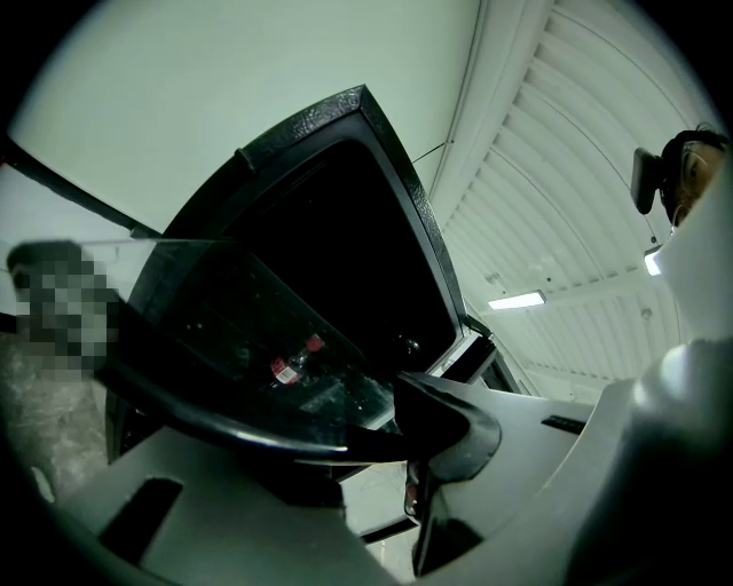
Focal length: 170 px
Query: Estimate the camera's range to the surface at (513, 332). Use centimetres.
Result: 275.8
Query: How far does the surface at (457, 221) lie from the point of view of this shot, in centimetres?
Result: 238.9
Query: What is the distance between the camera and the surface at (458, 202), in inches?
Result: 81.8
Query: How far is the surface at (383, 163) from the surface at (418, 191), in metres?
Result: 0.042
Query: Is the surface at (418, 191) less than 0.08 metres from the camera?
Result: no
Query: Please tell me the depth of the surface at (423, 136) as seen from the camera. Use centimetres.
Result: 101.7
